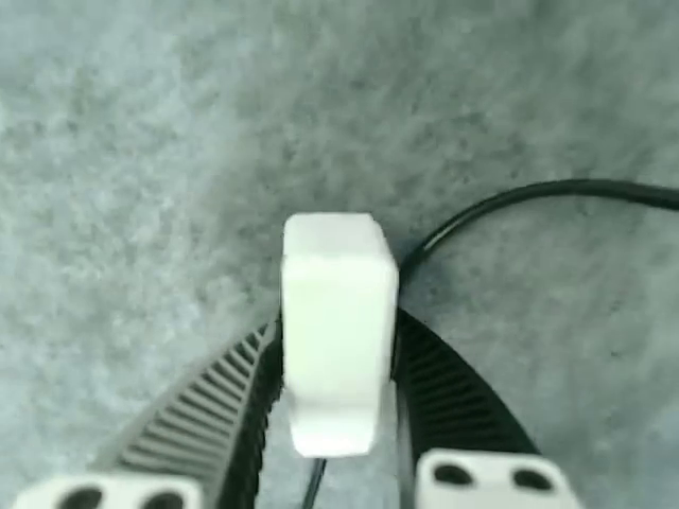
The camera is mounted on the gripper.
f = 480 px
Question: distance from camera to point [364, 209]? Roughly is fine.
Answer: Estimated at 4 inches.

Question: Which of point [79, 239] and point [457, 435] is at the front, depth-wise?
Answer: Going with point [457, 435].

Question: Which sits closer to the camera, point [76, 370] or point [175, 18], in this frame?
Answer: Point [175, 18] is closer to the camera.

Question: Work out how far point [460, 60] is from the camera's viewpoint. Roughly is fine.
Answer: Close to 4 inches.

